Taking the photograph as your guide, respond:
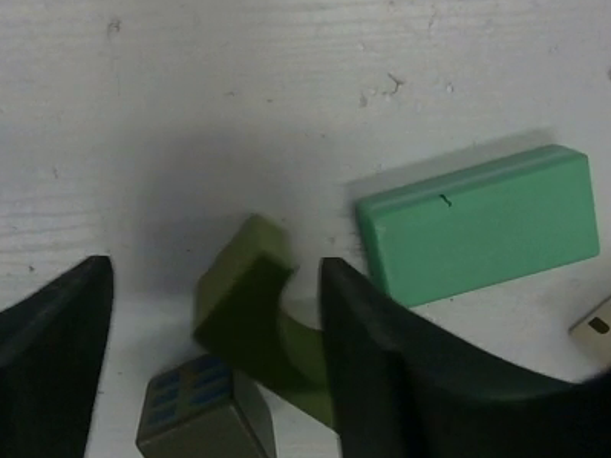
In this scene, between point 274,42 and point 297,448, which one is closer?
point 274,42

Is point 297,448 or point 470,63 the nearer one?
point 470,63

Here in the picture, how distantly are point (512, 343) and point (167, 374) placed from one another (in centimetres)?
10.6

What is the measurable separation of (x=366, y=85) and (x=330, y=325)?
0.211ft

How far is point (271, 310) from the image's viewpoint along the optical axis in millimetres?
149

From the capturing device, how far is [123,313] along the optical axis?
17.4cm

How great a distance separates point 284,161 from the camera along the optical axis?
0.165 metres

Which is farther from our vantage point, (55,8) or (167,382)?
(167,382)

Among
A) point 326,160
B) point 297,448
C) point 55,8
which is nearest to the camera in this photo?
point 55,8

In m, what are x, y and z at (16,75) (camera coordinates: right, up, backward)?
(-0.076, 0.040, -0.148)

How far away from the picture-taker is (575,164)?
16.0cm

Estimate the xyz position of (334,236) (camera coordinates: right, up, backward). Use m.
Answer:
(0.008, -0.002, -0.174)

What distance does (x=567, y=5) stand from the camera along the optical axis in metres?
0.160

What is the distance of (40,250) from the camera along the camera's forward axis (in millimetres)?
164

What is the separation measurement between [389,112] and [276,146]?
0.105 ft

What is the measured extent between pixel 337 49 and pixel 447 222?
54 mm

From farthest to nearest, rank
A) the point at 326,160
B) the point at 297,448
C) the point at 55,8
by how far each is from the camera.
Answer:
the point at 297,448 → the point at 326,160 → the point at 55,8

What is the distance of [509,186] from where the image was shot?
0.520 feet

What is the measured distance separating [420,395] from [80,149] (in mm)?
116

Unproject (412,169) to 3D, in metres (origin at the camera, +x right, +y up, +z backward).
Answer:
(0.030, 0.017, -0.170)

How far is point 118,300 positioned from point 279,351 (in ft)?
0.174

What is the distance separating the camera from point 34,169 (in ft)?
0.513

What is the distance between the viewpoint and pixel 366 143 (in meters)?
0.166
